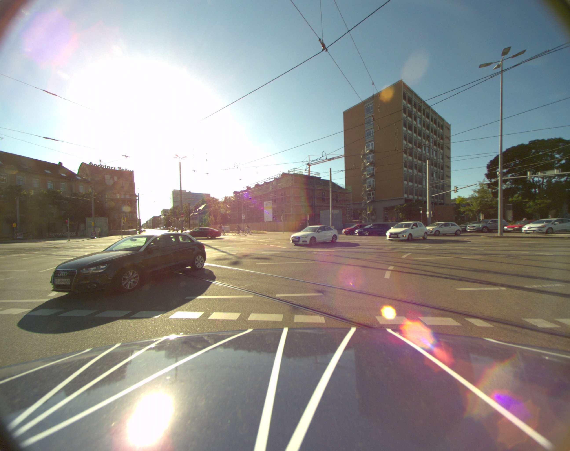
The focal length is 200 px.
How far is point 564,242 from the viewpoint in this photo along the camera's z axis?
12851mm

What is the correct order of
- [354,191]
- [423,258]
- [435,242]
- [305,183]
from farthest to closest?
[354,191] → [305,183] → [435,242] → [423,258]

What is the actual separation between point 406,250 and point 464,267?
4426 millimetres

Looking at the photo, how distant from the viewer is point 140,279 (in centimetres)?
516

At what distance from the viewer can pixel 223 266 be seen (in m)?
8.36

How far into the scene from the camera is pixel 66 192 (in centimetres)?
5365

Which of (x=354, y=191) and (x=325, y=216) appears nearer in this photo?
(x=325, y=216)

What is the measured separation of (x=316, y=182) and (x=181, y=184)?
30.5 meters

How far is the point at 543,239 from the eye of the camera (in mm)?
14705

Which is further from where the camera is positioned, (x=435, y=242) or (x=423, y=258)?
(x=435, y=242)

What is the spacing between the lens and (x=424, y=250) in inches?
441

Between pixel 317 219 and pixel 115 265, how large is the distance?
151 feet

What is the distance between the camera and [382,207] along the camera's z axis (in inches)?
2252

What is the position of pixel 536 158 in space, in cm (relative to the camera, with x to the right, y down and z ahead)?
(5706, -1580, 4554)

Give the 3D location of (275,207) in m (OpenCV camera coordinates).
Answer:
(-2.77, -5.11, 52.11)

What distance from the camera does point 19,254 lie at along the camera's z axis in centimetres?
1502

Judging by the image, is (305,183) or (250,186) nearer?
(305,183)

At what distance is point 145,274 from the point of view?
5.24 metres

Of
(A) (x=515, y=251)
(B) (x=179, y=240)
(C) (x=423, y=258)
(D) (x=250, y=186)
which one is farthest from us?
(D) (x=250, y=186)

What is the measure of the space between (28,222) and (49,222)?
3911 millimetres

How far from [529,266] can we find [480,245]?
6.32 metres

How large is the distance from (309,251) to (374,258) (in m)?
3.97

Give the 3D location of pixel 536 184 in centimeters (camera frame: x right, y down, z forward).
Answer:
(5798, -992, 4629)
